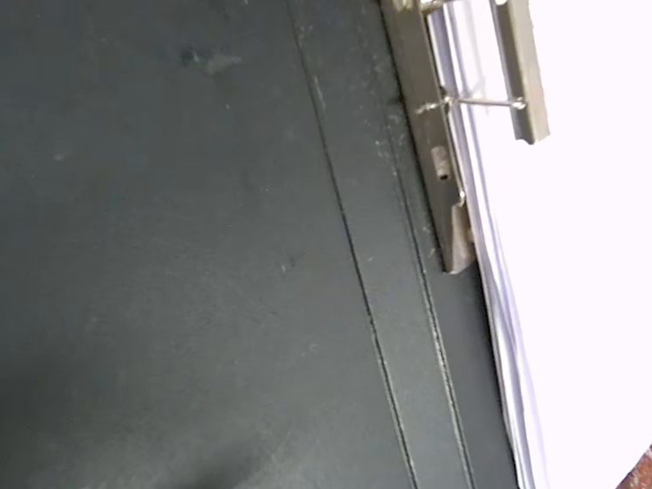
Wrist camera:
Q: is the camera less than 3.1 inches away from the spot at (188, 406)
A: no
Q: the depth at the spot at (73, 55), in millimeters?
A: 102 millimeters
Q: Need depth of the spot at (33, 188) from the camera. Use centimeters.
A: 9.6 centimeters
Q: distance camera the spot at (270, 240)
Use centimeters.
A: 12.7 centimeters
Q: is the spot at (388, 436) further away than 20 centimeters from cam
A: no
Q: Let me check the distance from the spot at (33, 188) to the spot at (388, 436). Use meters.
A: 0.100 meters
